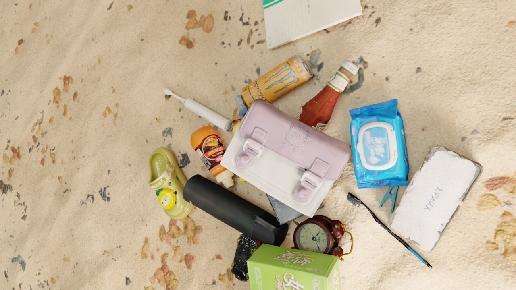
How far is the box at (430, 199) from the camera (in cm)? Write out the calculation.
Opposite edges: (460, 155), (407, 240)
True size across the view ≈ 16.9 cm
Size in pixels = √((460 − 407)² + (240 − 155)²) = 100 px
Focal length ≈ 370 px
Distance from the camera = focal length × true size / size in pixels = 370 × 16.9 / 100 = 62.5 cm
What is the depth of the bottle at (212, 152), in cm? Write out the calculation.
Opposite edges: (199, 128), (229, 188)
True size across the view ≈ 15.2 cm
Size in pixels = √((229 − 199)² + (188 − 128)²) = 67 px
Distance from the camera = focal length × true size / size in pixels = 370 × 15.2 / 67 = 83.9 cm
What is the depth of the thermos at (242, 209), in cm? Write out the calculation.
Opposite edges: (186, 183), (284, 239)
True size across the view ≈ 24.1 cm
Size in pixels = √((284 − 186)² + (239 − 183)²) = 113 px
Distance from the camera = focal length × true size / size in pixels = 370 × 24.1 / 113 = 78.9 cm
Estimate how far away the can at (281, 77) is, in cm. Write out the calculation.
Opposite edges: (244, 102), (308, 63)
True size across the view ≈ 15.7 cm
Size in pixels = √((308 − 244)² + (102 − 63)²) = 75 px
Distance from the camera = focal length × true size / size in pixels = 370 × 15.7 / 75 = 77.5 cm
